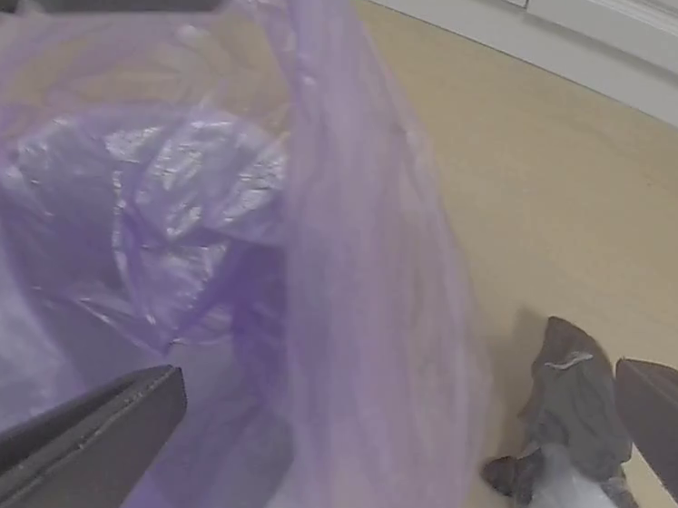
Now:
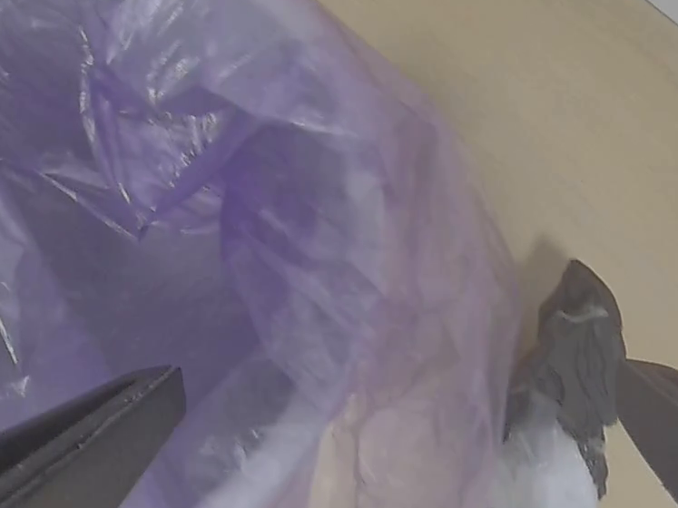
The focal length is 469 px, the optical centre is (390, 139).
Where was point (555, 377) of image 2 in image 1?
[554, 420]
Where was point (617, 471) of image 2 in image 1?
[647, 506]
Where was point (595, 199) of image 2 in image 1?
[564, 265]
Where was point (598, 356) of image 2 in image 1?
[593, 394]
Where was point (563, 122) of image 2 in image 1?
[518, 204]
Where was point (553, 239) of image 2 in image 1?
[531, 306]
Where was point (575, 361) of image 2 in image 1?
[570, 405]
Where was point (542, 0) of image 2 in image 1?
[476, 103]
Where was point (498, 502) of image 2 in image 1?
out of view
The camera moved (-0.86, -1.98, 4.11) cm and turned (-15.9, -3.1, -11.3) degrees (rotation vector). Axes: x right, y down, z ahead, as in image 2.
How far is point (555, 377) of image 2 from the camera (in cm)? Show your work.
Match in image 1: (554, 420)
Lens distortion: too large to triangulate
Depth by eye ≈ 22.9 cm
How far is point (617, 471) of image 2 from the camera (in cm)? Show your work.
Match in image 1: (647, 506)
Lens distortion: too large to triangulate
Depth by eye ≈ 30.1 cm
